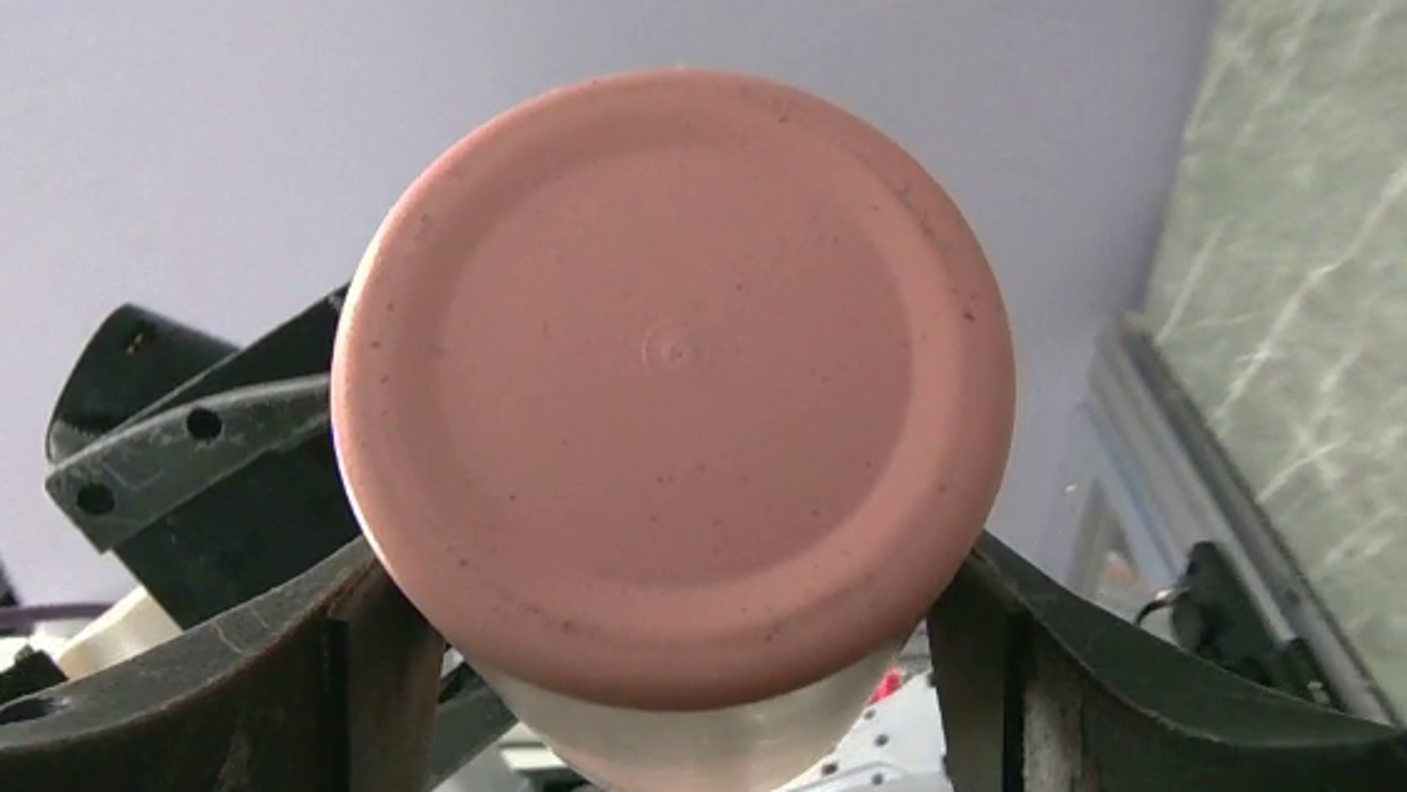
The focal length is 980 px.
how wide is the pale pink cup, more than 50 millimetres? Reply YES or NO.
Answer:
YES.
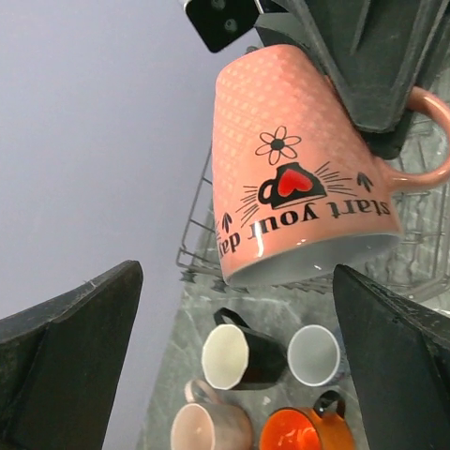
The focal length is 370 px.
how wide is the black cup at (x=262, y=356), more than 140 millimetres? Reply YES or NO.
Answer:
NO.
